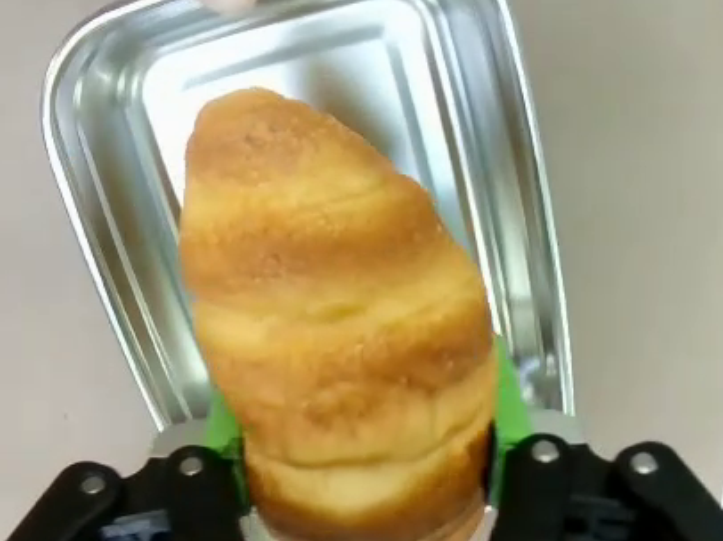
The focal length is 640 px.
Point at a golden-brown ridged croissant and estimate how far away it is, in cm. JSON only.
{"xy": [333, 322], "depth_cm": 10.2}
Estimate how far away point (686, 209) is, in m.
0.233
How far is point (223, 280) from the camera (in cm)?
10.6
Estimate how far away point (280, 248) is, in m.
0.103
